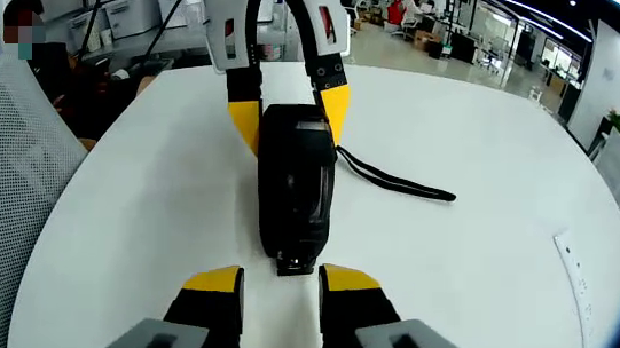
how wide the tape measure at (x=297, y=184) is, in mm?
Around 42 millimetres across.
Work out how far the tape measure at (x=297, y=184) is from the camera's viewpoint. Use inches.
I'd estimate 5.0 inches.
